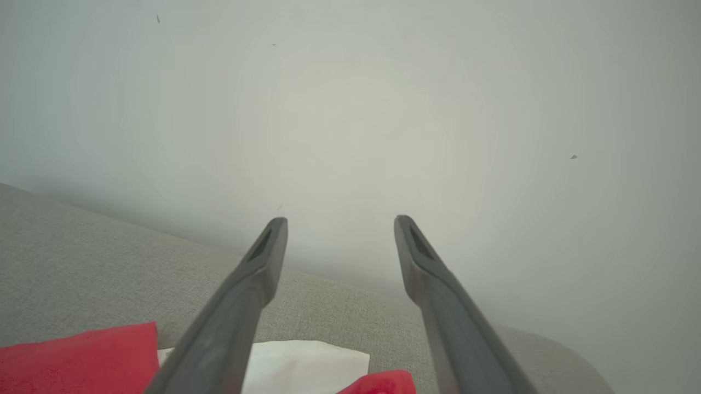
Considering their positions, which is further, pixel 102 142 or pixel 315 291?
pixel 102 142

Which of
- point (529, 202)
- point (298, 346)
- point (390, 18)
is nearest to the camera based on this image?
point (298, 346)

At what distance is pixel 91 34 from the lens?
1.242 ft

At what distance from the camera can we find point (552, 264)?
0.428m

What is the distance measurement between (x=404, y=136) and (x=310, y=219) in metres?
0.208

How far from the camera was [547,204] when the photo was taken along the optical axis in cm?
38.6

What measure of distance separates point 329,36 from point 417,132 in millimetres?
164

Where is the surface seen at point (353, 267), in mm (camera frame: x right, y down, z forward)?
(3, 92, 499)

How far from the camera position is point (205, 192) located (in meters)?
0.479

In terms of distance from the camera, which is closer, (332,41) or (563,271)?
(332,41)

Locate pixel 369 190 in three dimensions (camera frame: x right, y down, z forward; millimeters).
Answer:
(29, -42, 423)

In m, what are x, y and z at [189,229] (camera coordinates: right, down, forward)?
(-0.319, 0.022, 0.525)

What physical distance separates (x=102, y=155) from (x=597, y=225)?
2.734ft

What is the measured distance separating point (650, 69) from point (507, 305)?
15.15 inches

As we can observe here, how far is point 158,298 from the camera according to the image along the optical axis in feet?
0.903

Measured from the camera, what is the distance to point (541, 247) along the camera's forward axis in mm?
418

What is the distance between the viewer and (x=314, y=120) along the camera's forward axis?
1.267 ft

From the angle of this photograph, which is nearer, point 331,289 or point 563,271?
point 331,289

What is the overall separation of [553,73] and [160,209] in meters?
0.660

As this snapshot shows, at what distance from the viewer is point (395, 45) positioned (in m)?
0.325

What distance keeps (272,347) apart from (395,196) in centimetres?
27.0

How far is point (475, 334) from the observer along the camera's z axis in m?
0.063

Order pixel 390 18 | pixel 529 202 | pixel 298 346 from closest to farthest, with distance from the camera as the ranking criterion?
pixel 298 346 → pixel 390 18 → pixel 529 202
